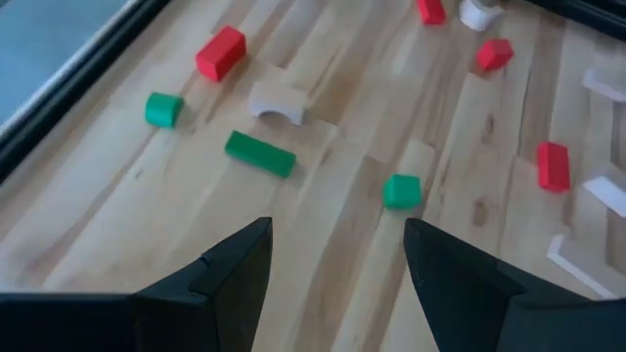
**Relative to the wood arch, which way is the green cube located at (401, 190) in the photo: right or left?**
Right

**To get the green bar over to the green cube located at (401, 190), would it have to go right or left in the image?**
Right

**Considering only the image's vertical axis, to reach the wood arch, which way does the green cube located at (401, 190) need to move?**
Up

